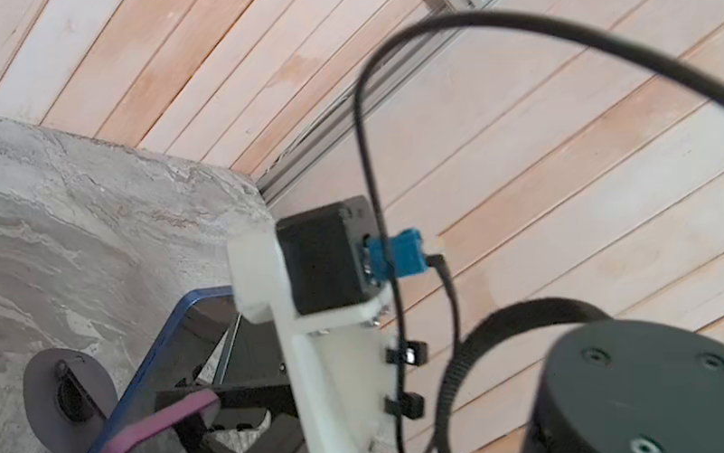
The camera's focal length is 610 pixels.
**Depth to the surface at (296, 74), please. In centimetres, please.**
78.9 cm

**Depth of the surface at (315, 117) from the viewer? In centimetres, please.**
89.8 cm

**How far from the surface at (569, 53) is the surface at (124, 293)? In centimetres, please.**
60.0 cm

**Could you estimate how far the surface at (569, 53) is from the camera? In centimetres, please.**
81.3 cm

